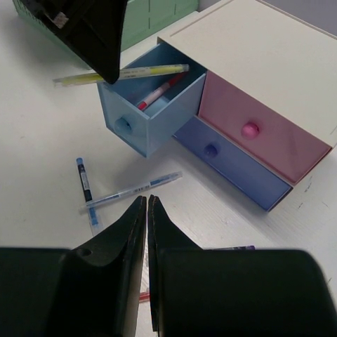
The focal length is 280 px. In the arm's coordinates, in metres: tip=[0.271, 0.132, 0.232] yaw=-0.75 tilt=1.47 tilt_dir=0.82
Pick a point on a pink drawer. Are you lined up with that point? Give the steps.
Pink drawer: pixel (257, 122)
Spot straight below the gripper: (145, 286)
Error right in the image ~ 0.117 m
Error up in the image ~ 0.144 m
Image right, in the arm's axes = (cos(yaw), sin(yaw)) = (cos(-0.75), sin(-0.75)) = (0.732, -0.682)
Image up, in the arm's axes = (-sin(yaw), cos(yaw)) = (0.682, 0.732)
Move = error right * image right + error up * image up = 0.117 * (0.732, -0.682) + 0.144 * (0.682, 0.732) = (0.184, 0.026) m
Goal = tip + move = (0.271, 0.132) + (0.184, 0.026) = (0.455, 0.158) m
Length of the move = sqrt(0.184**2 + 0.026**2) = 0.186 m
Lined up (within 0.02 m)? 0.186 >= 0.02, so no
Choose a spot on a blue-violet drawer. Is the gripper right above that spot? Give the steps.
Blue-violet drawer: pixel (229, 158)
Spot straight below the gripper: (145, 286)
Error right in the image ~ 0.110 m
Error up in the image ~ 0.156 m
Image right, in the arm's axes = (cos(yaw), sin(yaw)) = (cos(-0.75), sin(-0.75)) = (0.732, -0.682)
Image up, in the arm's axes = (-sin(yaw), cos(yaw)) = (0.682, 0.732)
Move = error right * image right + error up * image up = 0.110 * (0.732, -0.682) + 0.156 * (0.682, 0.732) = (0.187, 0.039) m
Goal = tip + move = (0.271, 0.132) + (0.187, 0.039) = (0.458, 0.171) m
Length of the move = sqrt(0.187**2 + 0.039**2) = 0.191 m
Lined up (within 0.02 m)? 0.191 >= 0.02, so no
